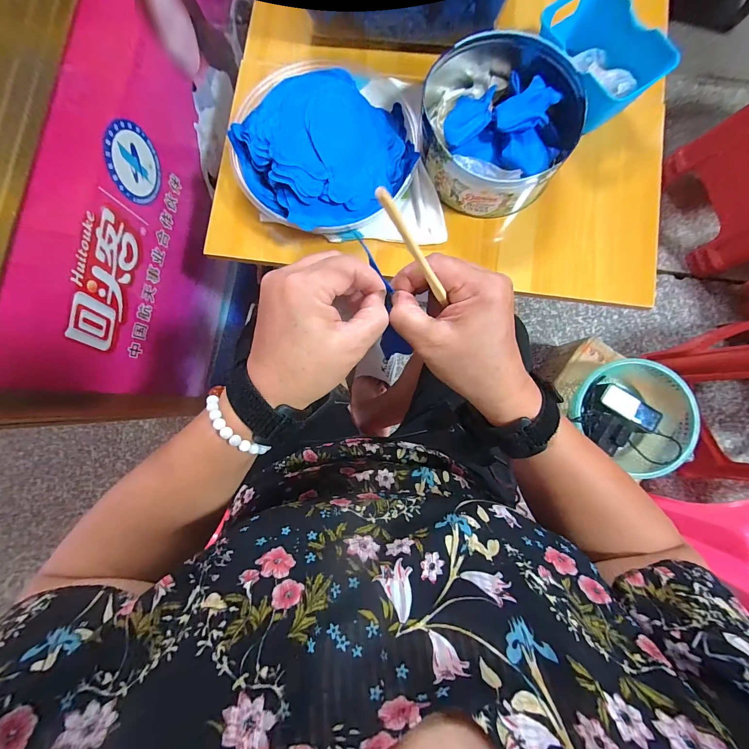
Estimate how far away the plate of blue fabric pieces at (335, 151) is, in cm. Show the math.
Edge pixels: (227, 137), (417, 137)
Physical size ~ 24.5 cm
Apparent size = 417 - 227 = 190 px
Focal length ~ 330 px
Distance = focal length * physical size / apparent size = 330 * 24.5 / 190 = 42.6 cm
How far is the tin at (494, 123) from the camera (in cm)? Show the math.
Edge pixels: (504, 30), (504, 216)
Physical size ~ 23.9 cm
Apparent size = 216 - 30 = 186 px
Distance = focal length * physical size / apparent size = 330 * 23.9 / 186 = 42.4 cm
